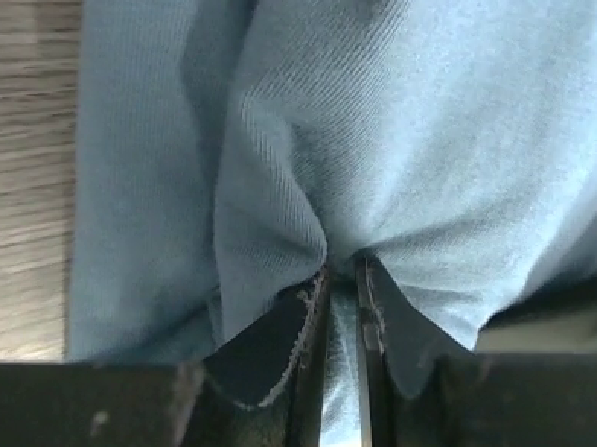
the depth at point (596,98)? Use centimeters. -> 15.6 centimeters
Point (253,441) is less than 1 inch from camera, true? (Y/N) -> N
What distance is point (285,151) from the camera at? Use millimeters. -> 121 millimeters
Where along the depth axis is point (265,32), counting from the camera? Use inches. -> 4.4 inches
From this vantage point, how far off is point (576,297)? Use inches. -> 7.4 inches
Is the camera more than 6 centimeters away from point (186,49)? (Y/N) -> Y
